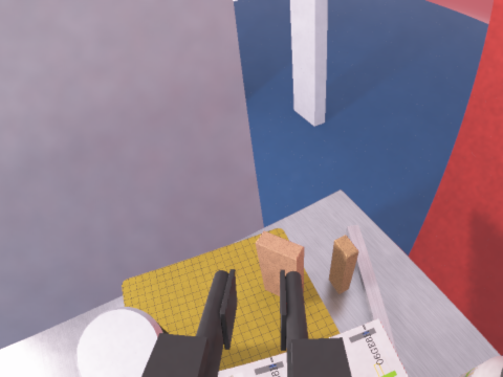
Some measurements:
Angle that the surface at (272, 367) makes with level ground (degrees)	0
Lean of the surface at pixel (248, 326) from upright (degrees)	90
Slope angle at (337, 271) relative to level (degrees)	90
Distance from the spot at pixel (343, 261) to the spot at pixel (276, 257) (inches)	2.4
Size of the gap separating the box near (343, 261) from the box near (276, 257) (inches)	1.2
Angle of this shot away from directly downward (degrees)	45
